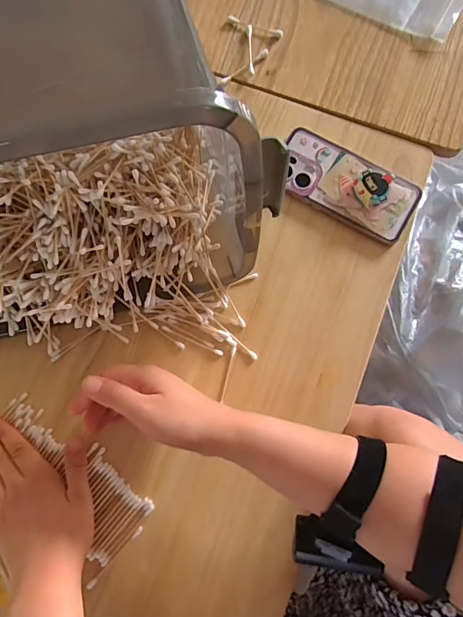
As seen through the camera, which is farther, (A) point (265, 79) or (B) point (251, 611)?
(A) point (265, 79)

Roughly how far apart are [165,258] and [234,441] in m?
0.192

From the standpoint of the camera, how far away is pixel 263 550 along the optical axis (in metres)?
0.383

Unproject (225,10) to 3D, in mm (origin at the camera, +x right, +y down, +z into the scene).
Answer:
(-8, -383, 508)

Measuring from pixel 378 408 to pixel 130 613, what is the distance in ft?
1.013

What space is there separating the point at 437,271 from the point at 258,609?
2.177ft

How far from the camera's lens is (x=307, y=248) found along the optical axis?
0.444m

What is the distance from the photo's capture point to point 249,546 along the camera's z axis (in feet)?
1.265

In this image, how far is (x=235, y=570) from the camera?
38.4 centimetres

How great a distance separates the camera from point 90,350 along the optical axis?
42.6cm

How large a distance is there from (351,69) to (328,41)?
0.156 ft

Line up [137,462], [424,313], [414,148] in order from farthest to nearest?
[424,313] > [414,148] > [137,462]

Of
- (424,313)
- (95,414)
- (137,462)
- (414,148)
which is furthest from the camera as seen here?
(424,313)

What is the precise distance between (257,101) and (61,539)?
50.3cm

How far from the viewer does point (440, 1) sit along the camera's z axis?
0.500m

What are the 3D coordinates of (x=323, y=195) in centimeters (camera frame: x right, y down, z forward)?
(10.3, -12.7, 44.4)

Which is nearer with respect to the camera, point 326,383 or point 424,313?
point 326,383

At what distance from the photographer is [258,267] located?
43.8cm

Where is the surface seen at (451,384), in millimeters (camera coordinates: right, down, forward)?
(377, 131, 679)

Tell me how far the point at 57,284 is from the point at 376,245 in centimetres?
33.6

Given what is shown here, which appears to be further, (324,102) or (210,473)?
(324,102)

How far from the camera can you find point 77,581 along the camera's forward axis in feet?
1.076

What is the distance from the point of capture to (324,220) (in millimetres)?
447
